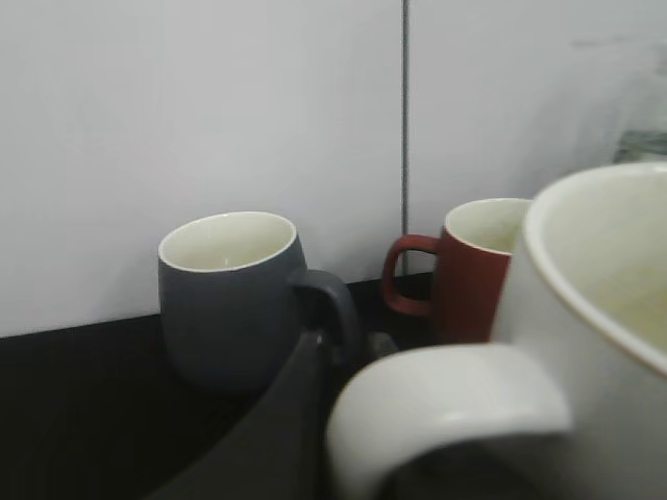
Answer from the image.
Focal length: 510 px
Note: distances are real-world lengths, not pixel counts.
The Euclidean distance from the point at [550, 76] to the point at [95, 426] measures 36 centimeters.
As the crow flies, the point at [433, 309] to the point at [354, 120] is 14 centimeters.
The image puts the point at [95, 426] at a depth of 28 centimeters.
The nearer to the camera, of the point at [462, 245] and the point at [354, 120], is the point at [462, 245].
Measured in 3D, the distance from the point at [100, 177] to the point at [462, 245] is 23 centimeters.
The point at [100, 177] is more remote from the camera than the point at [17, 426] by 5 centimeters.
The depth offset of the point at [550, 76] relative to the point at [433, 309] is 6 centimeters.
